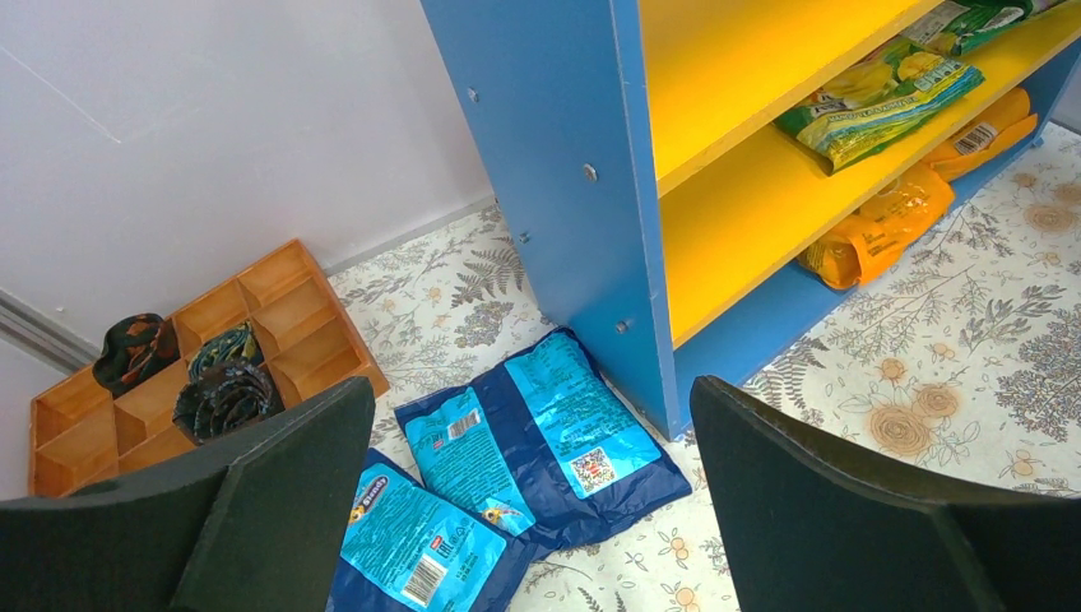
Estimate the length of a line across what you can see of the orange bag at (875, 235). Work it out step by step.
Real size ≈ 13.4 cm
Edges: (822, 277), (945, 182)
Size in the image = √((945 − 822)² + (277 − 182)²) = 155 px
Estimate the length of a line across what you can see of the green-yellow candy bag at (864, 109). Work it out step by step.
Real size ≈ 11.9 cm
Edges: (811, 147), (943, 56)
Size in the image = √((943 − 811)² + (147 − 56)²) = 160 px
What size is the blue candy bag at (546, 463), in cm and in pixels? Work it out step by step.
Real size ≈ 17.3 cm
Edges: (497, 365), (587, 544)
Size in the image = √((587 − 497)² + (544 − 365)²) = 200 px
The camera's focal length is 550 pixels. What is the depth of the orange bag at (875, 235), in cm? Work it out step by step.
Depth = focal length × real size / size in the image = 550 × 13.4 / 155 = 47.5 cm
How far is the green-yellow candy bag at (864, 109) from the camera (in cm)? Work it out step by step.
Depth = focal length × real size / size in the image = 550 × 11.9 / 160 = 40.9 cm
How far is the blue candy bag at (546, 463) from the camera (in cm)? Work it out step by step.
Depth = focal length × real size / size in the image = 550 × 17.3 / 200 = 47.6 cm
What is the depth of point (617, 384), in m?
0.49
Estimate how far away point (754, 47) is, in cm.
30.4
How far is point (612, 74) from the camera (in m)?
0.21
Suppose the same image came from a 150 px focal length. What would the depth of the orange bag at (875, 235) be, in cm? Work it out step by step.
Depth = focal length × real size / size in the image = 150 × 13.4 / 155 = 13.0 cm
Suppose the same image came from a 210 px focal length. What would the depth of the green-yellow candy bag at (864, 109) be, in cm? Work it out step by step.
Depth = focal length × real size / size in the image = 210 × 11.9 / 160 = 15.6 cm
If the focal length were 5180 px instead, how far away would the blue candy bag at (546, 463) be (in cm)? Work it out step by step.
Depth = focal length × real size / size in the image = 5180 × 17.3 / 200 = 448.1 cm
